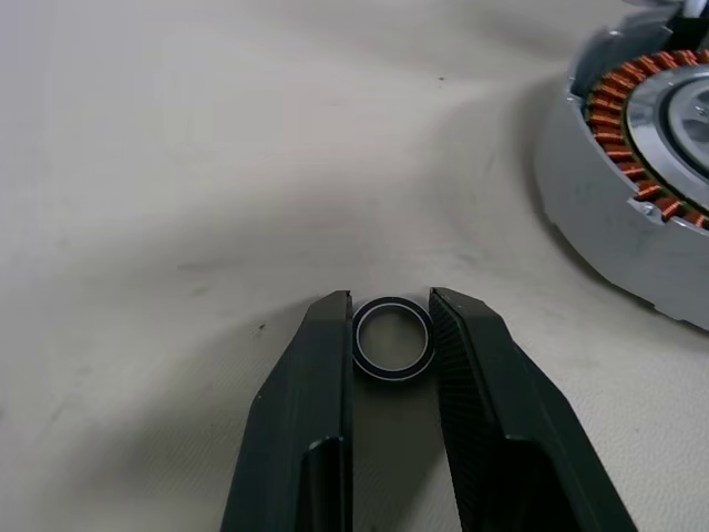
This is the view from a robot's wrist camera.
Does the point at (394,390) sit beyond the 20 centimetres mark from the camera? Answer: No.
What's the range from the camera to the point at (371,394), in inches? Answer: The camera is 3.1 inches from the point at (371,394).
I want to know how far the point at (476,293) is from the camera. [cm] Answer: Estimated at 9.0 centimetres.
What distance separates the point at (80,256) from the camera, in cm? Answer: I'd estimate 9.4 centimetres.
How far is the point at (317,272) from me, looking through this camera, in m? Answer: Close to 0.094 metres.
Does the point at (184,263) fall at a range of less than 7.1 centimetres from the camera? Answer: No.
